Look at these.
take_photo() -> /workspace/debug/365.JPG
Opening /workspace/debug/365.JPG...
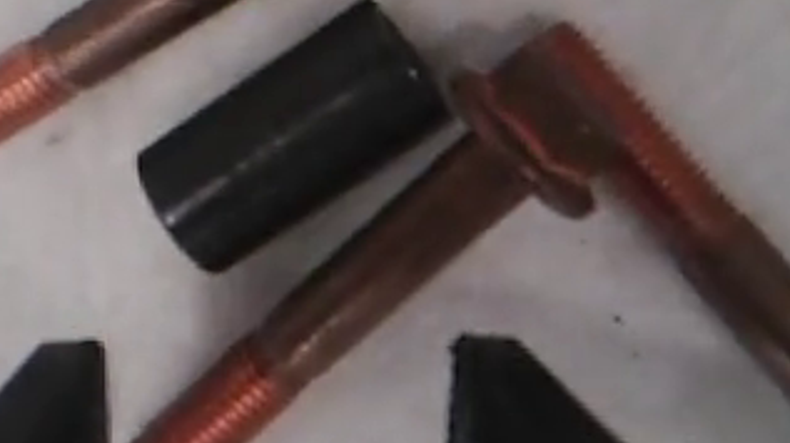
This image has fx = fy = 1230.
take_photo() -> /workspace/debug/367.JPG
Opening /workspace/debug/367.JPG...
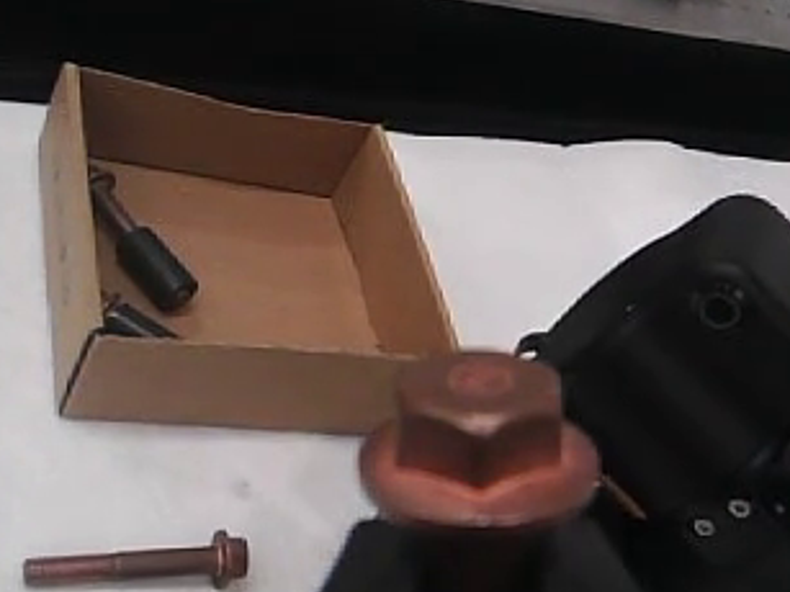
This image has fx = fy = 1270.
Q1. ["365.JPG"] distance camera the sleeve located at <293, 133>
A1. 143 mm

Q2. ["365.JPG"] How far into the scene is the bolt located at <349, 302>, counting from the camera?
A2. 143 mm

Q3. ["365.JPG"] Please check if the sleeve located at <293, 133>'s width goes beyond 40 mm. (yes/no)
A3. No

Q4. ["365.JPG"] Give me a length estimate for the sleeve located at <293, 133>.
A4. 36 mm

